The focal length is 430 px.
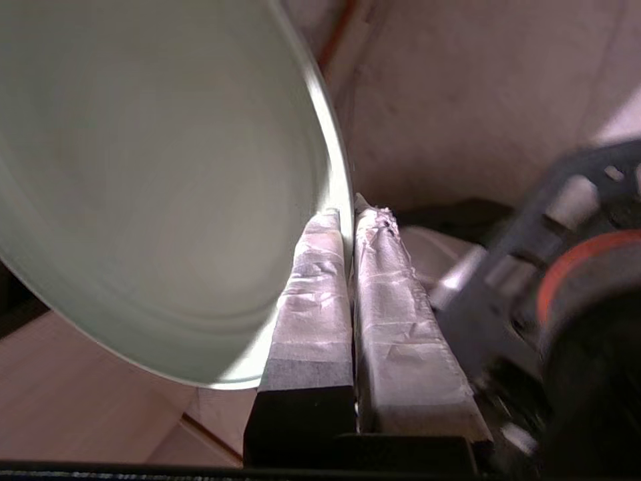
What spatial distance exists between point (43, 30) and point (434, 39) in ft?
1.92

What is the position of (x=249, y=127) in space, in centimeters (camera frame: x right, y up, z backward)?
(-2.5, 4.0, -15.3)

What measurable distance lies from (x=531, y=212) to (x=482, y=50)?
1.496 ft

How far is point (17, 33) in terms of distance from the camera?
0.523 ft

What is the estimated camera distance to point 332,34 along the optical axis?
0.58 meters

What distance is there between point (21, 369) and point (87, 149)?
0.586 ft

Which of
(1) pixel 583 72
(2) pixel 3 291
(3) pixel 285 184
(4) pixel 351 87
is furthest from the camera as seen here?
(4) pixel 351 87

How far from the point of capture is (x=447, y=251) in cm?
50.1

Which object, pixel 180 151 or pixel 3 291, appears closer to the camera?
pixel 180 151

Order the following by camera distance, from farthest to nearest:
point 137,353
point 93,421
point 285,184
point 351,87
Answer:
1. point 351,87
2. point 93,421
3. point 137,353
4. point 285,184

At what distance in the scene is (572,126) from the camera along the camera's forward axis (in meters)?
0.61

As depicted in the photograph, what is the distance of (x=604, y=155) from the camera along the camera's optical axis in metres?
0.24

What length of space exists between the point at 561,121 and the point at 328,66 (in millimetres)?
338

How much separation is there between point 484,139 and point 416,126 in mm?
104

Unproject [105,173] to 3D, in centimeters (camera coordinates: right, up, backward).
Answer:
(-9.8, 3.1, -19.3)

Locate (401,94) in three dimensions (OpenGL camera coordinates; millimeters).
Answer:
(128, 229, -676)

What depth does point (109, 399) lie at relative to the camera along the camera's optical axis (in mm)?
476

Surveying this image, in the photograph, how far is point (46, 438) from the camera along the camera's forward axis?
37.9cm

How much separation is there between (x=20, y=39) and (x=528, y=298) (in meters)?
0.29

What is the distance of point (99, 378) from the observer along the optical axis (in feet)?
1.35

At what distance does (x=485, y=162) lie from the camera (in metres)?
0.67

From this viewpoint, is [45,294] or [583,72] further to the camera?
[583,72]

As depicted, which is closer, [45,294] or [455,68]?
[45,294]
